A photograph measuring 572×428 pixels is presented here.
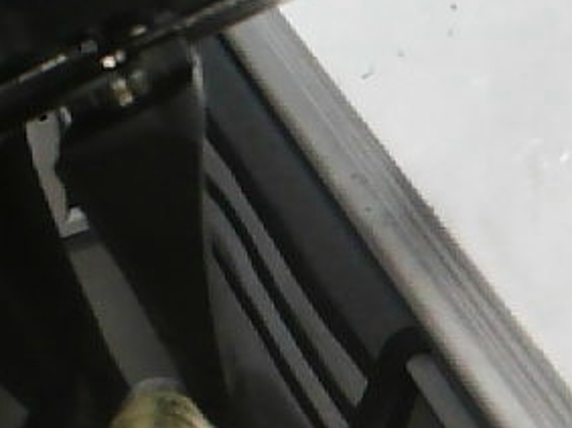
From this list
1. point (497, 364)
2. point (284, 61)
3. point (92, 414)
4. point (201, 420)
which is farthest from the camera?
point (284, 61)

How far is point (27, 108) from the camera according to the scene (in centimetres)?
13.6

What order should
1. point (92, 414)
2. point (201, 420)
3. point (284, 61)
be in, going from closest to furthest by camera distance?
point (92, 414), point (201, 420), point (284, 61)

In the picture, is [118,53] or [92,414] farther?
[118,53]

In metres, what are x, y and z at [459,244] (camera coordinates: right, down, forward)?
(0.046, 0.008, 0.275)

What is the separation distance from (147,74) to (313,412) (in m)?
0.381

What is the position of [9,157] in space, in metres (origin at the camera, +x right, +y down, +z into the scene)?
(-0.050, -0.010, 0.174)

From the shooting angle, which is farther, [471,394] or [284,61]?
[284,61]

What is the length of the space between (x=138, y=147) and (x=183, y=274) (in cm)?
2.4

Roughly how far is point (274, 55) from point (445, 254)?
0.092m

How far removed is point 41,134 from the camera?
165 millimetres

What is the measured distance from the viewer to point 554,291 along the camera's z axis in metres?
0.257

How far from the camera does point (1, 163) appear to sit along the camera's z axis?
6.54 inches

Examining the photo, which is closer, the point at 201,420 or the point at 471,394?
the point at 201,420

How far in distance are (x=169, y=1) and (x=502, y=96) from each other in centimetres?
15.6

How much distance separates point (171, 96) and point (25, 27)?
2.4 cm

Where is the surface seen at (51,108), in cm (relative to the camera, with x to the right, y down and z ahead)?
(-3.3, -1.5, 13.8)

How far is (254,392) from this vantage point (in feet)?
0.357

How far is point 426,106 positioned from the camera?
0.290 metres

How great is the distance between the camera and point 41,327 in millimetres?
159

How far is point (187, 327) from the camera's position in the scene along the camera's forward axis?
16.2cm

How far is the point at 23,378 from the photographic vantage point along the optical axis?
0.159 meters

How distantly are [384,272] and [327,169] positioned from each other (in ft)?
0.123
